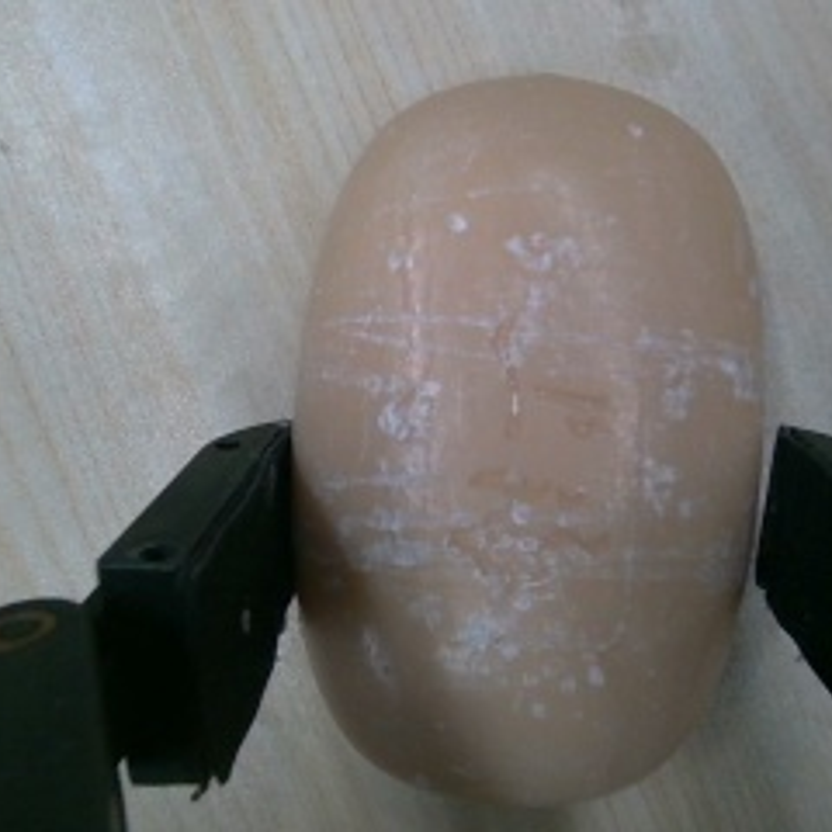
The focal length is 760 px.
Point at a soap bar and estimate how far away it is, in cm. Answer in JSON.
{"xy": [528, 431], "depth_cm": 7.3}
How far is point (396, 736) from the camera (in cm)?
7.9
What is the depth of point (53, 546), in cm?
11.3
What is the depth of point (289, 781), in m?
0.115
